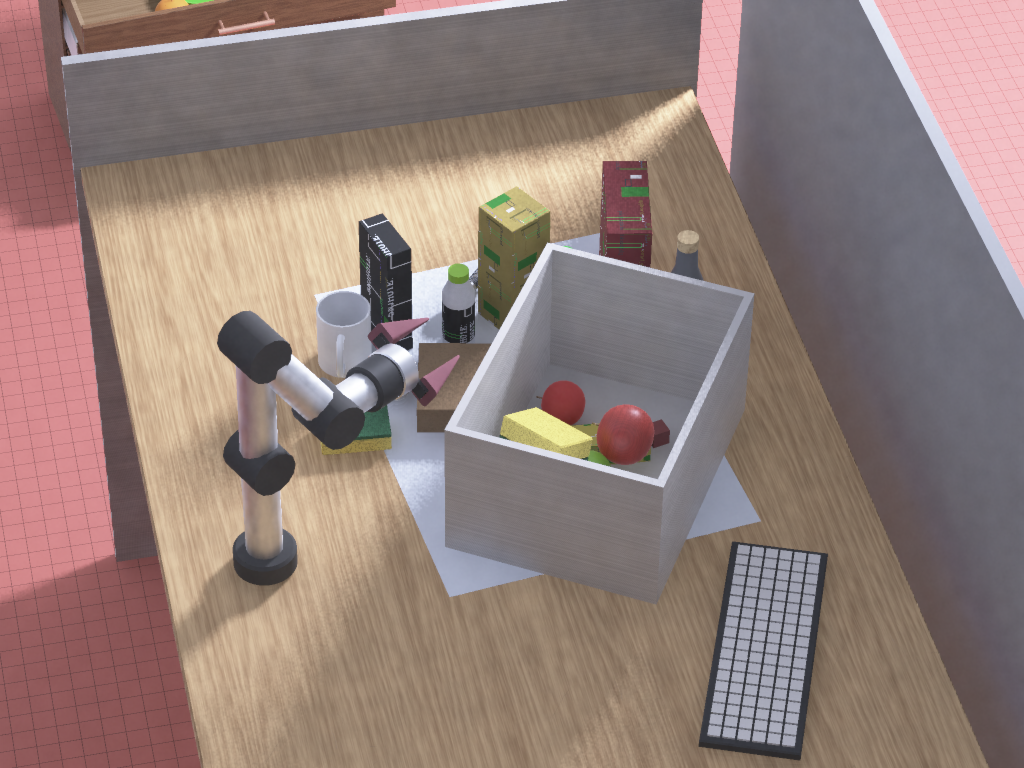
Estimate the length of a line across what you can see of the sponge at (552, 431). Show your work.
Physical span: about 12.1 cm
Edges: (503, 418), (591, 442)
Span in the image = sqrt((591 - 503)^2 + (442 - 418)^2) = 91 px
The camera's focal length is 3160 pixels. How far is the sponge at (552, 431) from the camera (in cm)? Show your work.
Depth = focal length * physical span / span in the image = 3160 * 12.1 / 91 = 420.2 cm
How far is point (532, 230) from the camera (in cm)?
445.7
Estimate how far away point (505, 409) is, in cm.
434.3
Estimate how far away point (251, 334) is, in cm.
393.8
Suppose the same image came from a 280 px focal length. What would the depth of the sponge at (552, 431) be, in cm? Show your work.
Depth = focal length * physical span / span in the image = 280 * 12.1 / 91 = 37.2 cm
